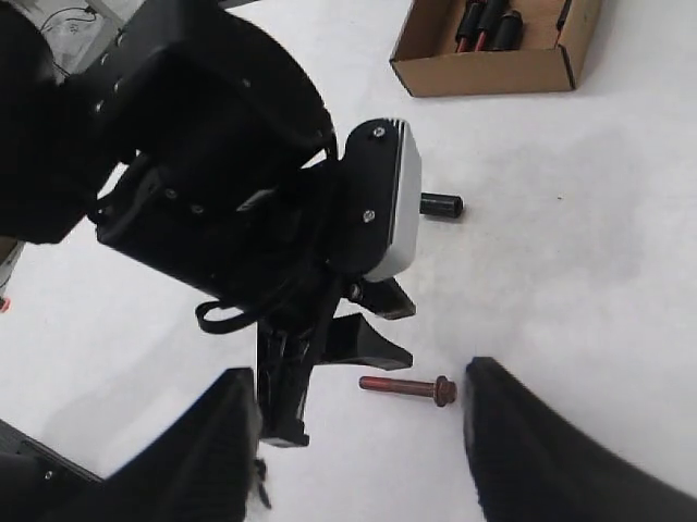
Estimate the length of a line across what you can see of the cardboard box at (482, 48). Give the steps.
Actual size ≈ 15.7 cm
Endpoints: (394, 48), (587, 48)
Apparent size = 587 - 394 = 193 px
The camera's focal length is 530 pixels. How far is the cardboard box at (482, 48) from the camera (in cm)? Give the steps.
Distance from the camera = focal length × actual size / apparent size = 530 × 15.7 / 193 = 43.1 cm
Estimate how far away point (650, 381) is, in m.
0.312
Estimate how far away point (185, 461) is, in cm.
7.5
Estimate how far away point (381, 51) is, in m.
0.557
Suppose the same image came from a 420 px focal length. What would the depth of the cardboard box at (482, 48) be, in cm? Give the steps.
Distance from the camera = focal length × actual size / apparent size = 420 × 15.7 / 193 = 34.2 cm
